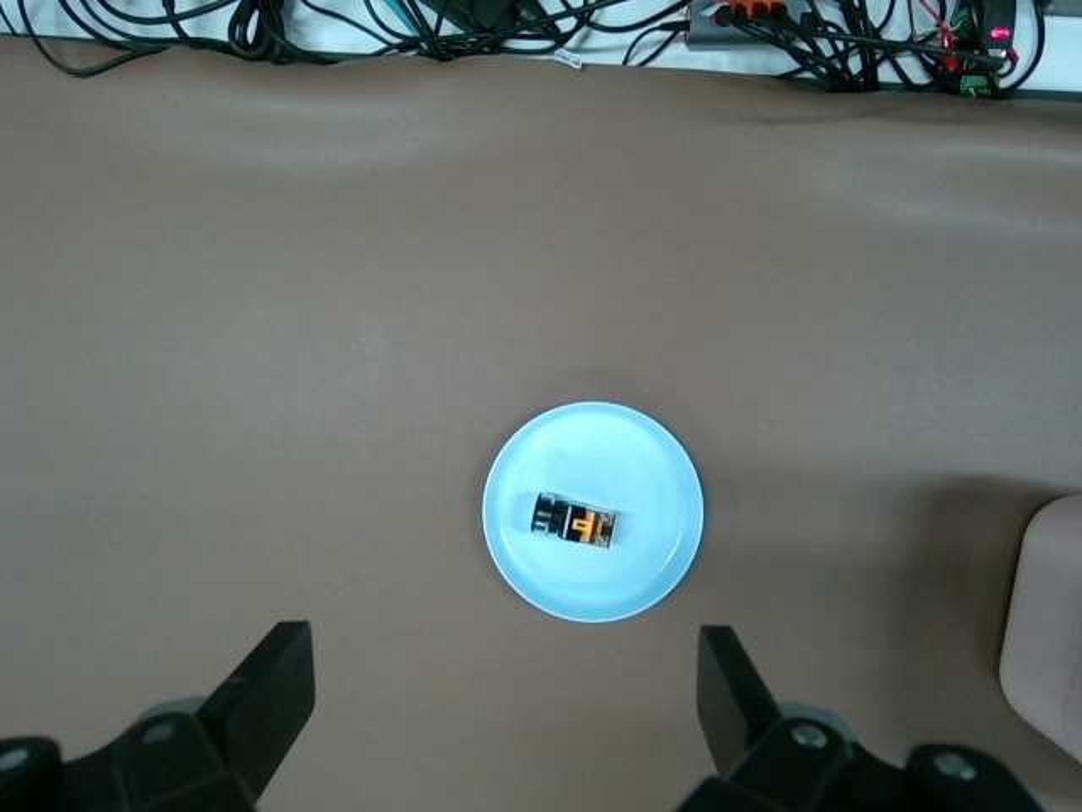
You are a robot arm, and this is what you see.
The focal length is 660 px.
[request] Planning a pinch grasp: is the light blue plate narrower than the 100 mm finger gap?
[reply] Nope.
